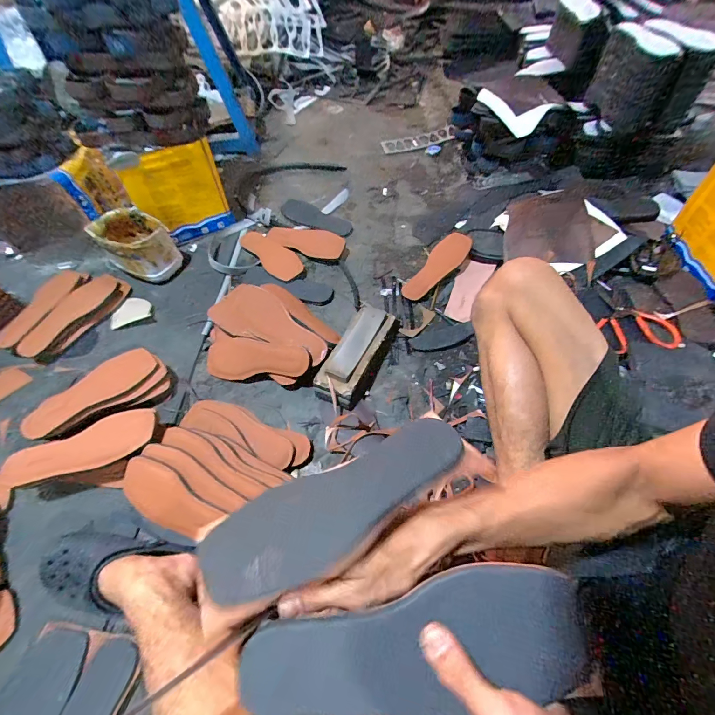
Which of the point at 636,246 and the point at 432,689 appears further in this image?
the point at 636,246

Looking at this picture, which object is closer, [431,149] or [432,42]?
[431,149]

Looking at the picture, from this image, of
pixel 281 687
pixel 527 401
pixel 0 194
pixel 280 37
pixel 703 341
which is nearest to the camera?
pixel 281 687

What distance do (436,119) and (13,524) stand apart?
1.770 meters

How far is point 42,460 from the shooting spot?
22.79 inches

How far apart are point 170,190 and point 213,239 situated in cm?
16.2

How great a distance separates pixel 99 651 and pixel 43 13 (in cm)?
110.8

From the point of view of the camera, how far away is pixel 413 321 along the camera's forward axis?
31.86 inches

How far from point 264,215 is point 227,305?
15.99 inches

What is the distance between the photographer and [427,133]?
4.137 feet

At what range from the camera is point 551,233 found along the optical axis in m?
0.807

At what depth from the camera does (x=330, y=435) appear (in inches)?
25.83

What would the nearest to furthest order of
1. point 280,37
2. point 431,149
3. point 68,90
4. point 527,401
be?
point 527,401 < point 68,90 < point 431,149 < point 280,37

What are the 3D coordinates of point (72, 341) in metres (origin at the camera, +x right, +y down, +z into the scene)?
(-0.687, -0.039, 0.817)

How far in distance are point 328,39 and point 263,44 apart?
0.328 meters

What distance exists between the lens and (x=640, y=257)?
2.410ft

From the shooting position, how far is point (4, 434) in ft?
2.254

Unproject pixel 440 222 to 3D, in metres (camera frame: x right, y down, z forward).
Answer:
(0.254, -0.414, 1.037)

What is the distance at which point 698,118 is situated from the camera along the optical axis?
96.2 centimetres

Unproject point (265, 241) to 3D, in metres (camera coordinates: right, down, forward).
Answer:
(-0.261, -0.331, 0.966)

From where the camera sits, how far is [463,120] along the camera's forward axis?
41.48 inches

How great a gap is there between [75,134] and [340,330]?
79.2cm
